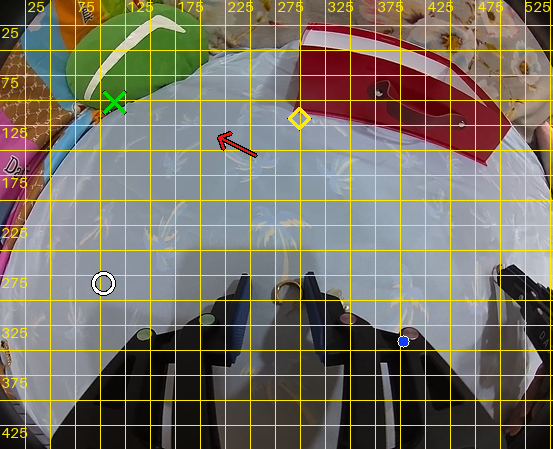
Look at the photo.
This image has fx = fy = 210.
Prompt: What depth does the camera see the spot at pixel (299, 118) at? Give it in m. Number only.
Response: 0.228

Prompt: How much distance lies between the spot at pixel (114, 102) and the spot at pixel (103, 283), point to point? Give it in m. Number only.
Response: 0.402

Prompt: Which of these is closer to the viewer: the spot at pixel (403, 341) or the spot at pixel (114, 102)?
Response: spot at pixel (403, 341)

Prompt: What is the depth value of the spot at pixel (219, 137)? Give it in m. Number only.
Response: 0.211

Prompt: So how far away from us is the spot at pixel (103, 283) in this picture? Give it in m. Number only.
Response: 0.123

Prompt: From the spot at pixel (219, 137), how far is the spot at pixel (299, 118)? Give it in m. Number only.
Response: 0.095

